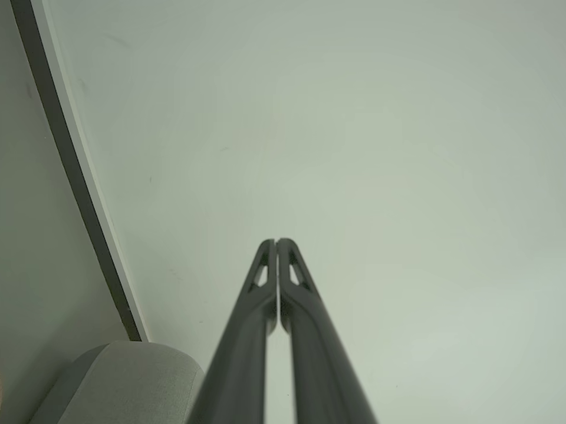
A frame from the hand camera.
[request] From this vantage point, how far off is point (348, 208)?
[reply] approximately 70.4 centimetres
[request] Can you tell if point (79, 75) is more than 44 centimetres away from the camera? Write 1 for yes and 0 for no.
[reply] 1
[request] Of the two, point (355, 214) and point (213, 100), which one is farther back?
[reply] point (355, 214)
